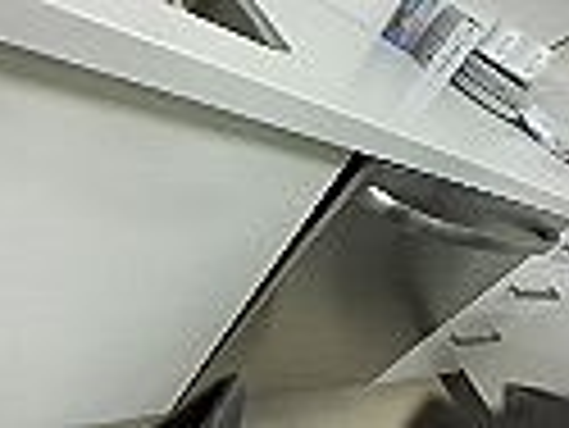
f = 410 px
(1) How much further away from here is point column 457, row 366 than point column 521, row 93?
Options: 39.4 centimetres | 59.5 centimetres | 89.9 centimetres | 26.1 centimetres
Solution: 39.4 centimetres
(2) How much further away from here is point column 425, row 352 than point column 106, row 61?
Options: 22.2 centimetres | 90.4 centimetres | 44.8 centimetres
Solution: 90.4 centimetres
(3) How much further away from here is point column 543, row 266 than point column 257, row 257?
Options: 40.1 centimetres | 22.4 centimetres | 12.5 centimetres | 7.0 centimetres
Solution: 40.1 centimetres
